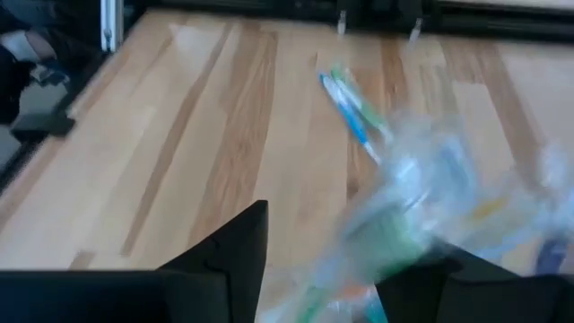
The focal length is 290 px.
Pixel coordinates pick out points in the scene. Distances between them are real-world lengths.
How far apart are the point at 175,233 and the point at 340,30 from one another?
356 mm

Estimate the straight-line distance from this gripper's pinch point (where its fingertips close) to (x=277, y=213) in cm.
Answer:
15.9

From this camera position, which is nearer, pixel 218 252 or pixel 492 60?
pixel 218 252

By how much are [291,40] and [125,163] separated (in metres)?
0.275

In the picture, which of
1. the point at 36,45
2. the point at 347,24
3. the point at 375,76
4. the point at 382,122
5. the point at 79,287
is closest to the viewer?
the point at 79,287

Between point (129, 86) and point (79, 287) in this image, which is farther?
point (129, 86)

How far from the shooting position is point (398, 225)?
0.262ft

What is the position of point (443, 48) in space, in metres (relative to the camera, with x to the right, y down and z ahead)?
(0.225, -0.164, 0.415)

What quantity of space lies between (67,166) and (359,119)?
309 millimetres

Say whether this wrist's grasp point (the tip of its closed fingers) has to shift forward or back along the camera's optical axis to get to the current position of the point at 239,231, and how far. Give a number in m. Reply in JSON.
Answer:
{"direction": "back", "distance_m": 0.031}

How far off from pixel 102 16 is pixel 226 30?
165 millimetres

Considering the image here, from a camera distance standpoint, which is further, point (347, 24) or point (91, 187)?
point (347, 24)

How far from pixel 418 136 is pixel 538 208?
126 mm

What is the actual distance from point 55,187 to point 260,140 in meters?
0.202

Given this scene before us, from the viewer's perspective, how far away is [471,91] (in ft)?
1.193

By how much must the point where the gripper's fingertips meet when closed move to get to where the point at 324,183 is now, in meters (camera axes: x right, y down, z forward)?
(0.026, 0.002, 0.174)

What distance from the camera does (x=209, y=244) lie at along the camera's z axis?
0.071 metres

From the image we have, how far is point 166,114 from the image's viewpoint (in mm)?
331

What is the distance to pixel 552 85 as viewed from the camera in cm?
37.2

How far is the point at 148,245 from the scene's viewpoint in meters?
0.245

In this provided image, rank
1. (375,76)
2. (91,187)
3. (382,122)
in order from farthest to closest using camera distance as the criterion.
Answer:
(375,76) > (382,122) > (91,187)

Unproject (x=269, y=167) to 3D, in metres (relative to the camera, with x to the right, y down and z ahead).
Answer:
(-0.017, 0.005, 0.292)

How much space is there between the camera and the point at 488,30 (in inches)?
16.64

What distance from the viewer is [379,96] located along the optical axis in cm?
35.5

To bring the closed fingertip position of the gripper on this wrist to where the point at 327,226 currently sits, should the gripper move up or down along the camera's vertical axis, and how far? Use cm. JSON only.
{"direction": "down", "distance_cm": 3.9}

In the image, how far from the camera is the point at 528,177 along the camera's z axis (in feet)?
0.955

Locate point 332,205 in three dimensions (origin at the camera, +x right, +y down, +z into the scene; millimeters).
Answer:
(42, 40, 270)
